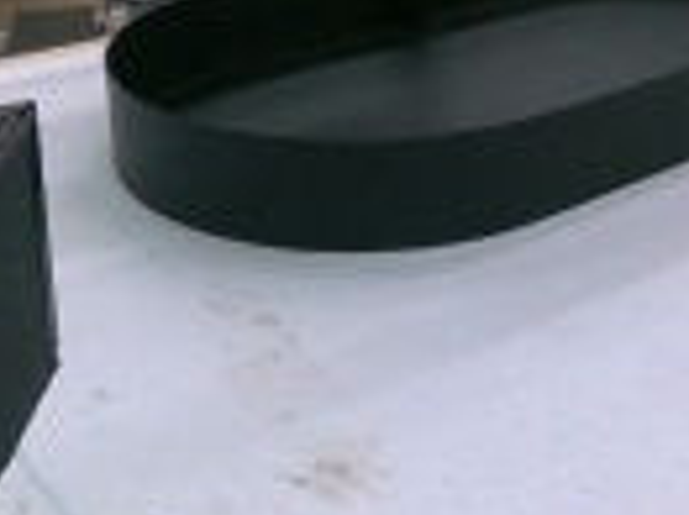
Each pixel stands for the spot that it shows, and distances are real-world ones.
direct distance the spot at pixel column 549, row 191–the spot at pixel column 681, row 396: 79 mm
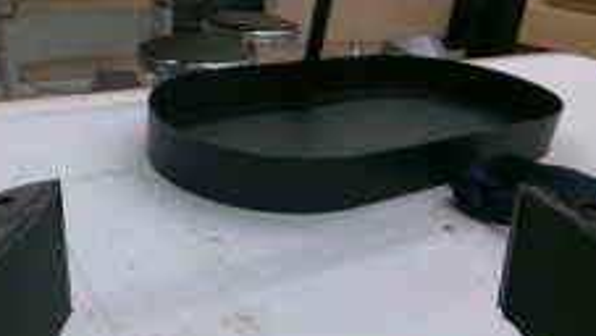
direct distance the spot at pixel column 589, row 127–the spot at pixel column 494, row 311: 289 mm
